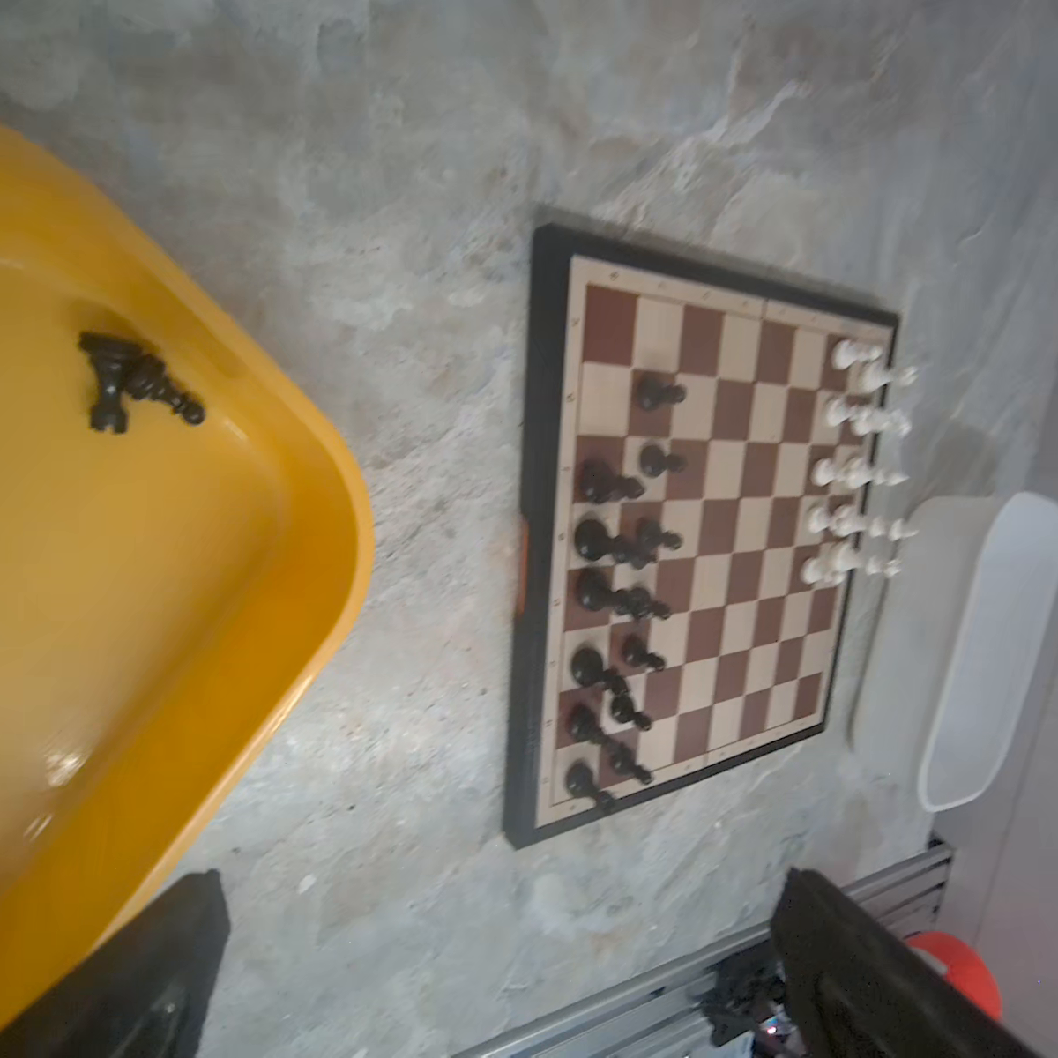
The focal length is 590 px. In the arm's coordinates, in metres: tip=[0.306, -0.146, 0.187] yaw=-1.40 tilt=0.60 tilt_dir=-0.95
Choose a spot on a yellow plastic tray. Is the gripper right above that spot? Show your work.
Yellow plastic tray: pixel (16, 619)
Going straight down, the gripper lands at: (309, 667)
Gap right in the picture ≈ -0.079 m
Gap up in the picture ≈ 0.011 m
Picture right, in the arm's axes = (cos(yaw), sin(yaw)) = (cos(-1.40), sin(-1.40)) = (0.170, -0.985)
Picture up, in the arm's axes = (-sin(yaw), cos(yaw)) = (0.985, 0.170)
Move = gap right * picture right + gap up * picture up = -0.079 * (0.170, -0.985) + 0.011 * (0.985, 0.170) = (-0.003, 0.080) m
Target = tip + move = (0.306, -0.146) + (-0.003, 0.080) = (0.303, -0.066) m
Length of the move = sqrt((-0.003)^2 + 0.080^2) = 0.080 m
Lined up (within 0.02 m)? 0.080 >= 0.02, so no
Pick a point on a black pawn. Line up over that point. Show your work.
Black pawn: pixel (657, 460)
Going straight down, the gripper lands at: (309, 667)
Gap right in the picture ≈ 0.191 m
Gap up in the picture ≈ 0.051 m
Picture right, in the arm's axes = (cos(yaw), sin(yaw)) = (cos(-1.40), sin(-1.40)) = (0.170, -0.985)
Picture up, in the arm's axes = (-sin(yaw), cos(yaw)) = (0.985, 0.170)
Move = gap right * picture right + gap up * picture up = 0.191 * (0.170, -0.985) + 0.051 * (0.985, 0.170) = (0.083, -0.179) m
Target = tip + move = (0.306, -0.146) + (0.083, -0.179) = (0.389, -0.325) m
Length of the move = sqrt(0.083^2 + (-0.179)^2) = 0.197 m
Lined up before the move (within 0.02 m)? 0.197 >= 0.02, so no
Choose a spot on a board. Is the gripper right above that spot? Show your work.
Board: pixel (639, 314)
Going straight down, the gripper lands at: (309, 667)
Gap right in the picture ≈ 0.178 m
Gap up in the picture ≈ 0.119 m
Picture right, in the arm's axes = (cos(yaw), sin(yaw)) = (cos(-1.40), sin(-1.40)) = (0.170, -0.985)
Picture up, in the arm's axes = (-sin(yaw), cos(yaw)) = (0.985, 0.170)
Move = gap right * picture right + gap up * picture up = 0.178 * (0.170, -0.985) + 0.119 * (0.985, 0.170) = (0.147, -0.155) m
Target = tip + move = (0.306, -0.146) + (0.147, -0.155) = (0.453, -0.301) m
Length of the move = sqrt(0.147^2 + (-0.155)^2) = 0.214 m
Lined up (within 0.02 m)? 0.214 >= 0.02, so no
